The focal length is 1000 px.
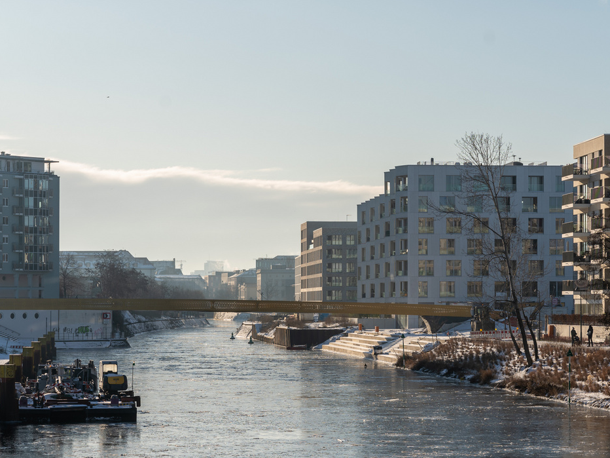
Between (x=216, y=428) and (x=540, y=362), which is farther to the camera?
(x=540, y=362)

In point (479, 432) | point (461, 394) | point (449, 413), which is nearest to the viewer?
point (479, 432)

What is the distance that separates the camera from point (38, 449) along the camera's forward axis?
43904 millimetres

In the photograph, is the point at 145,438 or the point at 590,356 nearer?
the point at 145,438

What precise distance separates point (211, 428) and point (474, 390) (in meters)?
29.9

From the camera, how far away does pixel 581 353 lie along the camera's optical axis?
72.5 meters

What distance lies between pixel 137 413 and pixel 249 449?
1588cm

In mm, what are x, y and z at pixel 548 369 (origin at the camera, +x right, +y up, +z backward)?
(17794, -10261, -72057)

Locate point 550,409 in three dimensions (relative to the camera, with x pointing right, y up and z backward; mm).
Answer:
(14661, -10798, -58944)

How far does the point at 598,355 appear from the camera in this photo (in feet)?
229

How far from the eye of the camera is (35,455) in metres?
41.9

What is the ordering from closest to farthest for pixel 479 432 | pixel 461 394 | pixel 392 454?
pixel 392 454
pixel 479 432
pixel 461 394

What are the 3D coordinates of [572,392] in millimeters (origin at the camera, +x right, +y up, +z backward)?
(17611, -10768, -64900)

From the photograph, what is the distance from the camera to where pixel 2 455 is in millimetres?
41761

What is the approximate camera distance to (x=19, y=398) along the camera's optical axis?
59.2m

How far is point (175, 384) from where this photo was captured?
78350 millimetres

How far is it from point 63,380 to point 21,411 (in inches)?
647

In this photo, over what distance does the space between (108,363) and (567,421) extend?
3619 cm

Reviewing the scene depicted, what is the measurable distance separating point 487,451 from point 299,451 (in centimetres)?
785

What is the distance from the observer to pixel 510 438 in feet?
149

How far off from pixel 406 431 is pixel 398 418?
594 cm

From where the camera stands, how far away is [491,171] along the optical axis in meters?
78.7
